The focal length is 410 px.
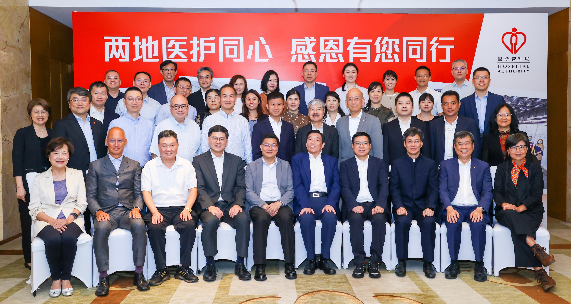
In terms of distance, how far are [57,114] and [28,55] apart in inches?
43.6

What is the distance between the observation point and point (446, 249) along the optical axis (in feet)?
12.2

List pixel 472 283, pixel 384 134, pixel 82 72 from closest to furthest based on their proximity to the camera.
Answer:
pixel 472 283 → pixel 384 134 → pixel 82 72

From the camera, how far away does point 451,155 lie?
4.51m

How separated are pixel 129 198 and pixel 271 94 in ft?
6.23

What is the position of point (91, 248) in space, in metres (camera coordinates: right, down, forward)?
(-1.61, 0.80, 3.38)

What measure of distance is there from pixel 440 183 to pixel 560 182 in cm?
352

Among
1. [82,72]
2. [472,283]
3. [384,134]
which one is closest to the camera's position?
[472,283]

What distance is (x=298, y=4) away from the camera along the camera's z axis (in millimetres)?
5953

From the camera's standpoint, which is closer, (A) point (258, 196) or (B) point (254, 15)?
(A) point (258, 196)

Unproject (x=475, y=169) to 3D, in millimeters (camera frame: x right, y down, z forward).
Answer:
(1810, 166, 3863)

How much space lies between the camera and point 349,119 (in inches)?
182

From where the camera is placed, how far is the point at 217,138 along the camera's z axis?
3908 millimetres

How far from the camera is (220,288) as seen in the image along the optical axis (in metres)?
3.31

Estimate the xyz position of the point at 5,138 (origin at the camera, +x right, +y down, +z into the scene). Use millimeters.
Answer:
(-3581, -173, 5207)

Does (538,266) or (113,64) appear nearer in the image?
(538,266)

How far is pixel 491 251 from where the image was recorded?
3648 mm

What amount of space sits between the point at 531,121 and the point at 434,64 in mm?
1571

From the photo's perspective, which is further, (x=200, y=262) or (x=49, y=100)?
(x=49, y=100)

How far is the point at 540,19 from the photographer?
574 cm

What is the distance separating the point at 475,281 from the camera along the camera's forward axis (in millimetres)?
3494

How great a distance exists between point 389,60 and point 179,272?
13.6ft

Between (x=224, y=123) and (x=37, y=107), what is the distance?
5.98 ft
